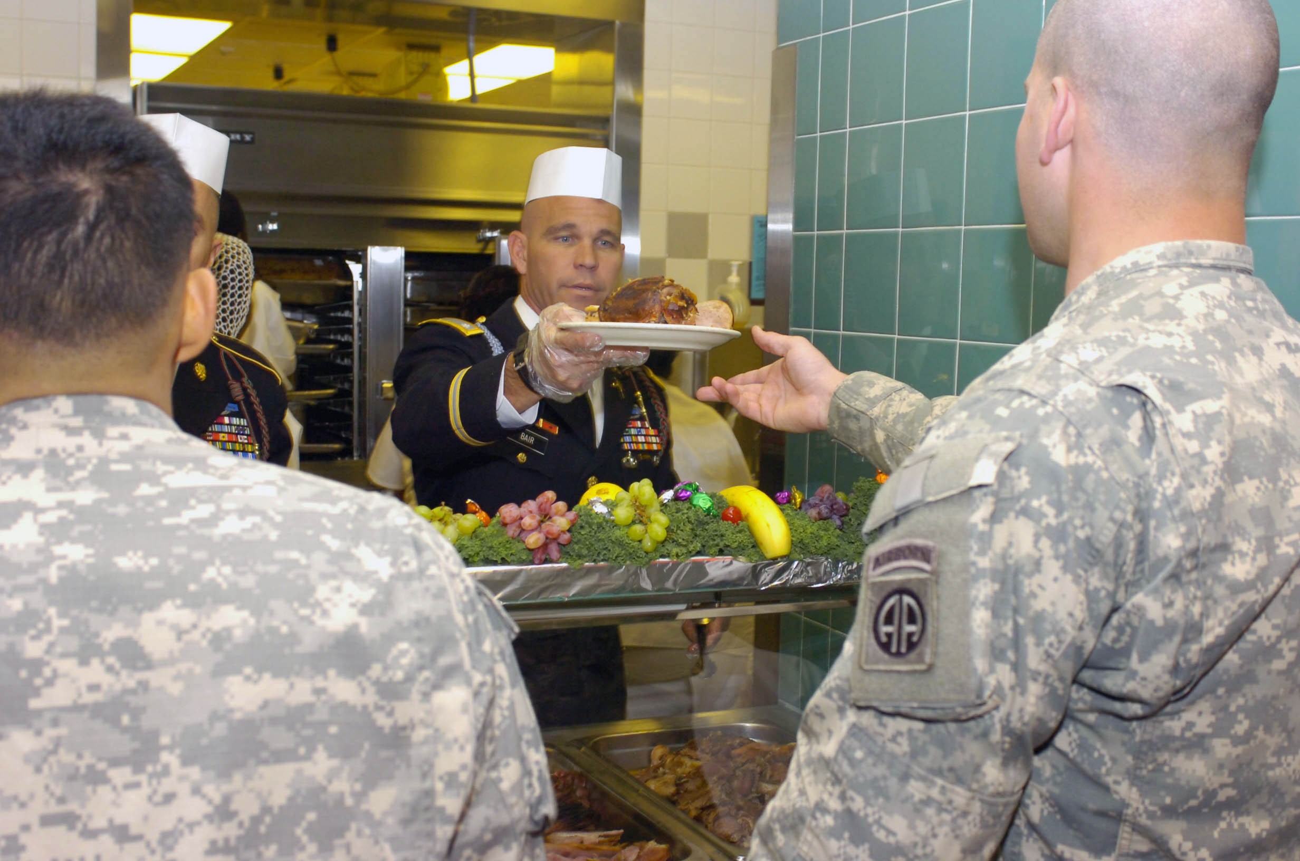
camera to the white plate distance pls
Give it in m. I'd say 2.39 metres.
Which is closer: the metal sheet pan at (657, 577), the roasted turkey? Closer: the metal sheet pan
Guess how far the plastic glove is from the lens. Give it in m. About 2.46 metres.
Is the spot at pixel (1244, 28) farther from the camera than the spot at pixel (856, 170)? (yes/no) No.
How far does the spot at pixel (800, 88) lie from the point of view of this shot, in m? 3.34 metres or so.
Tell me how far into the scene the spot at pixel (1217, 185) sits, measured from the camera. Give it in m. Estimated at 1.70 metres.
